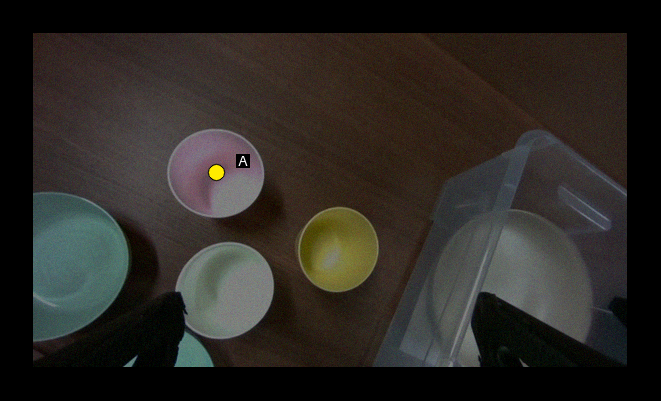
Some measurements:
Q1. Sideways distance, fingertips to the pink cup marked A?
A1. left by 12.5cm

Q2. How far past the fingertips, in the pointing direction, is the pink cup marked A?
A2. 23.9cm

